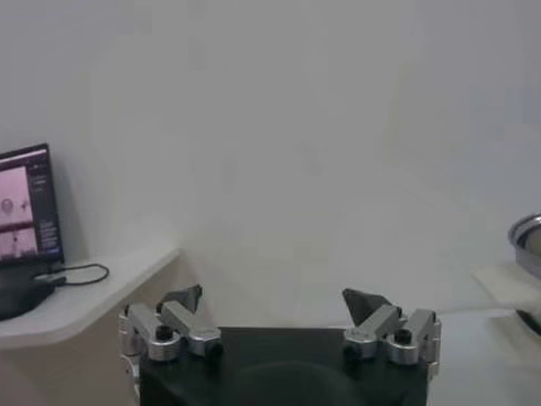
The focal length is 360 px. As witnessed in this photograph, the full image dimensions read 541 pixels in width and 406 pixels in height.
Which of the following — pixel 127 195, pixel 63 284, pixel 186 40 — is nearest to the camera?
pixel 63 284

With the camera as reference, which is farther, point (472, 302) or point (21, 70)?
point (21, 70)

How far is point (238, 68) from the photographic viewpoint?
2.213 ft

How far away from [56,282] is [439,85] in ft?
2.334

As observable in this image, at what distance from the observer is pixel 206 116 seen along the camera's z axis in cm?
69.6

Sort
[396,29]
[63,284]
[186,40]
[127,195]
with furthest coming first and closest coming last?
[127,195]
[186,40]
[396,29]
[63,284]

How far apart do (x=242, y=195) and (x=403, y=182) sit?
29.6 centimetres

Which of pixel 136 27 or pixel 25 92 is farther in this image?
pixel 25 92

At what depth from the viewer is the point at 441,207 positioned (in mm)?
644

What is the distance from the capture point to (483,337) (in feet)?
1.868

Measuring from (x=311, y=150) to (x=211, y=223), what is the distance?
0.794ft

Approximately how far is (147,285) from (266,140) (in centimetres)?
39.4

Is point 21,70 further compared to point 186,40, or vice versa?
point 21,70

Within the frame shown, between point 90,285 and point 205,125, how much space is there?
1.146 ft

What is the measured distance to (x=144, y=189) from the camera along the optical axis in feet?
2.416

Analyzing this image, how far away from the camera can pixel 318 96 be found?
2.155 ft

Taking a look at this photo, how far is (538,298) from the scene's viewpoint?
0.296 m

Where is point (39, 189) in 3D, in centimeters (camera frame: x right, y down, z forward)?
(-47.9, -2.8, 73.0)

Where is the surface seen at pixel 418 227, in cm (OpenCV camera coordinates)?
(26.4, 4.4, 65.5)

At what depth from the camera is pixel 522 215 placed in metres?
0.624

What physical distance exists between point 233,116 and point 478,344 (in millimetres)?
558

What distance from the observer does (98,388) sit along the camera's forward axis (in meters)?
0.817

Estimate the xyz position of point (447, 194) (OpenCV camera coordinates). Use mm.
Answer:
(309, -14, 640)
